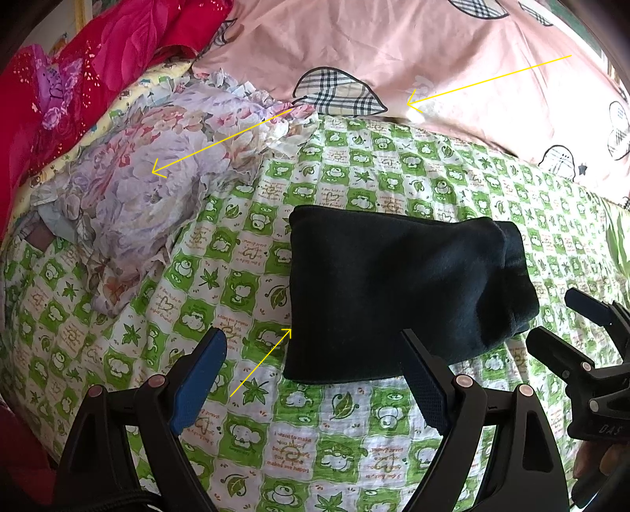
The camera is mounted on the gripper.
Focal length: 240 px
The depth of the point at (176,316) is 22.6 centimeters.
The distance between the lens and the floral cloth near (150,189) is 23.9 centimeters.
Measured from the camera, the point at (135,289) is 20.7 centimeters away.
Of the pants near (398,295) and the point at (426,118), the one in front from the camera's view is the pants near (398,295).
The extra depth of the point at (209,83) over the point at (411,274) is 18.1 centimeters.
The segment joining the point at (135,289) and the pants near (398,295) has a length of 25.5 centimeters.
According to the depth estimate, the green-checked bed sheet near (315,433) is 16.5 centimeters from the camera.
